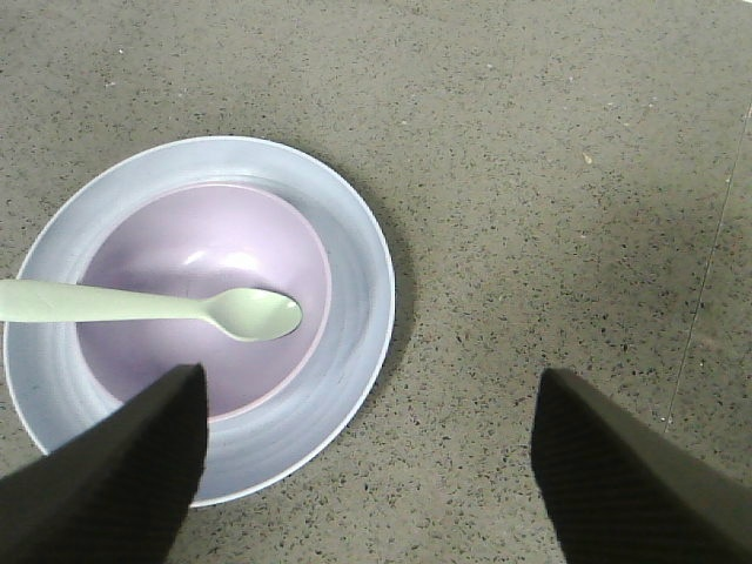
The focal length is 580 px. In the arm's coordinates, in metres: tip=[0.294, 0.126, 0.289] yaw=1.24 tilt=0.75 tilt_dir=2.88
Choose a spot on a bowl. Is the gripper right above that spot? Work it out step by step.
Bowl: at (264, 434)
Spot straight below the gripper: (391, 458)
Offset right in the picture: about -0.069 m
Offset up in the picture: about 0.011 m
Picture right, in the arm's axes = (cos(yaw), sin(yaw)) = (cos(1.24), sin(1.24)) = (0.325, 0.946)
Picture up, in the arm's axes = (-sin(yaw), cos(yaw)) = (-0.946, 0.325)
Move = offset right * picture right + offset up * picture up = -0.069 * (0.325, 0.946) + 0.011 * (-0.946, 0.325) = (-0.033, -0.062) m
Goal = tip + move = (0.294, 0.126) + (-0.033, -0.062) = (0.261, 0.064) m
Distance to move = sqrt((-0.033)^2 + (-0.062)^2) = 0.070 m
Lined up (within 0.02 m)? 0.070 >= 0.02, so no
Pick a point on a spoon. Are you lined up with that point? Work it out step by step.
Spoon: at (249, 314)
Spot straight below the gripper: (391, 458)
Offset right in the picture: about -0.081 m
Offset up in the picture: about 0.077 m
Picture right, in the arm's axes = (cos(yaw), sin(yaw)) = (cos(1.24), sin(1.24)) = (0.325, 0.946)
Picture up, in the arm's axes = (-sin(yaw), cos(yaw)) = (-0.946, 0.325)
Move = offset right * picture right + offset up * picture up = -0.081 * (0.325, 0.946) + 0.077 * (-0.946, 0.325) = (-0.099, -0.052) m
Goal = tip + move = (0.294, 0.126) + (-0.099, -0.052) = (0.195, 0.074) m
Distance to move = sqrt((-0.099)^2 + (-0.052)^2) = 0.112 m
Lined up (within 0.02 m)? 0.112 >= 0.02, so no
